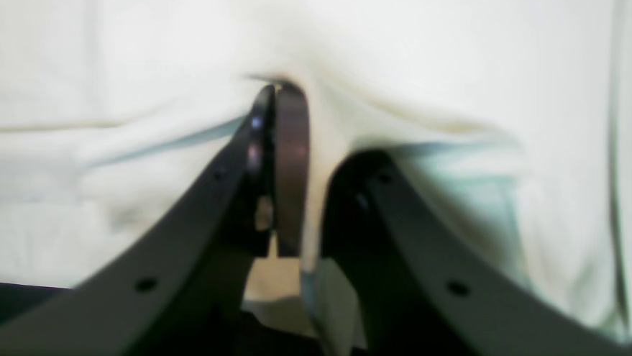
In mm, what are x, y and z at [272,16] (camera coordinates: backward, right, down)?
(-169, -19, -72)

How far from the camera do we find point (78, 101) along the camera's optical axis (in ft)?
0.658

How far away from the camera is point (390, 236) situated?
7.3 centimetres

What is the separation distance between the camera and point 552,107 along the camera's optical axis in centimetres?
15.1

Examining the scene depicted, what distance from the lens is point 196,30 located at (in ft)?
0.586

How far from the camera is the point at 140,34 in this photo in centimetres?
18.6

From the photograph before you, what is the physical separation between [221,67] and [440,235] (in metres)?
0.136

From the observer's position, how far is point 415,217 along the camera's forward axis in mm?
78

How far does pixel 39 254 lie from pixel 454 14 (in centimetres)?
21.8

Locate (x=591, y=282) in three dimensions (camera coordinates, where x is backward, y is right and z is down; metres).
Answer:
(-0.158, 0.105, 0.039)

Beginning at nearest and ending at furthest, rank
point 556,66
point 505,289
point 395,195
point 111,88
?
point 505,289, point 395,195, point 556,66, point 111,88

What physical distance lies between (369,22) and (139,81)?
0.378 feet

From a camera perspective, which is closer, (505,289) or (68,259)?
(505,289)

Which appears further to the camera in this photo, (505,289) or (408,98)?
(408,98)

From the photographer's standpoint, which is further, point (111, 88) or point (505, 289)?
point (111, 88)

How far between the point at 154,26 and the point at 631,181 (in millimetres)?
211

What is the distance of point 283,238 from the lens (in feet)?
0.321

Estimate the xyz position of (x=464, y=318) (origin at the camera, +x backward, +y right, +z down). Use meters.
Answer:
(-0.055, 0.020, 0.019)

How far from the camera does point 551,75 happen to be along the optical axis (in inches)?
5.88

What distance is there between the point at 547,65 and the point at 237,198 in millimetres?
132

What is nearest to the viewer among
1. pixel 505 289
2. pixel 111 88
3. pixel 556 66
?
pixel 505 289

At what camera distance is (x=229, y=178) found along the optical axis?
8.5 cm

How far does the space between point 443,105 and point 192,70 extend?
0.374 feet
